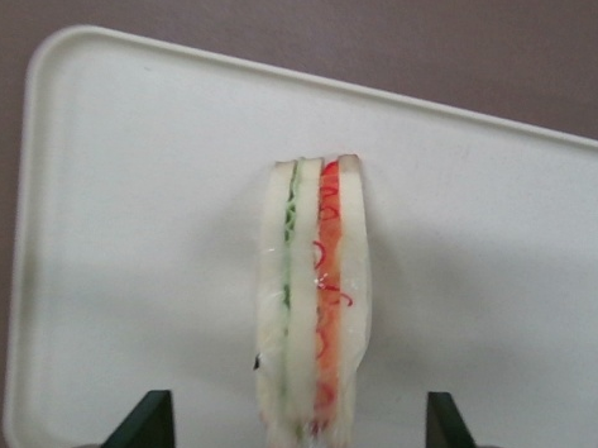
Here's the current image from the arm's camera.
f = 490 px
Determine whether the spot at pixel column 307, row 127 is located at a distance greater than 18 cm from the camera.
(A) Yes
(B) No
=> A
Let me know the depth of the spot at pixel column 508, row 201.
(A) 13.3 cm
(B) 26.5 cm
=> B
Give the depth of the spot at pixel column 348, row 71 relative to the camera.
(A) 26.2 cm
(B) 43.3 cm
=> A
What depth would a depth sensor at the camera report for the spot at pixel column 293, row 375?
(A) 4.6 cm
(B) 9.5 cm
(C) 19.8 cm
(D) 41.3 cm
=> C
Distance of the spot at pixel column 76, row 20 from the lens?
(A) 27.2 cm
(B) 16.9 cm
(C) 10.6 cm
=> A
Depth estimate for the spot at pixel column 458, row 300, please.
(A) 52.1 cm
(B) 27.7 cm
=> B
